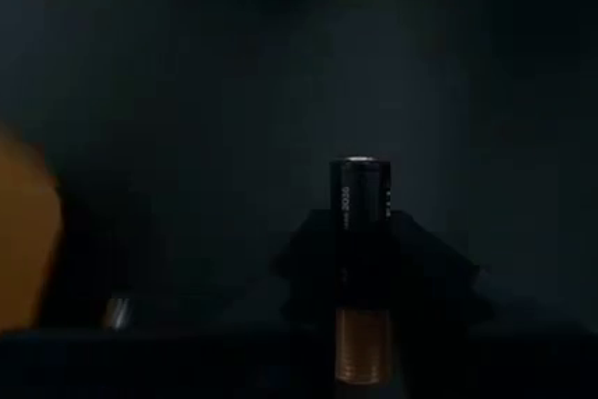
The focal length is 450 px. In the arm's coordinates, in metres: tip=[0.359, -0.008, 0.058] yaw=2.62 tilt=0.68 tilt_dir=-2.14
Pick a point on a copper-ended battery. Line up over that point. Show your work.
Copper-ended battery: pixel (357, 196)
Going straight down, the gripper lands at: (357, 230)
Gap right in the picture ~ -0.001 m
Gap up in the picture ~ 0.005 m
Picture right, in the arm's axes = (cos(yaw), sin(yaw)) = (cos(2.62), sin(2.62)) = (-0.867, 0.498)
Picture up, in the arm's axes = (-sin(yaw), cos(yaw)) = (-0.498, -0.867)
Move = gap right * picture right + gap up * picture up = -0.001 * (-0.867, 0.498) + 0.005 * (-0.498, -0.867) = (-0.002, -0.005) m
Target = tip + move = (0.359, -0.008) + (-0.002, -0.005) = (0.357, -0.013) m
Length of the move = sqrt((-0.002)**2 + (-0.005)**2) = 0.005 m
Already lined up (within 0.02 m)? 0.005 < 0.02, so yes
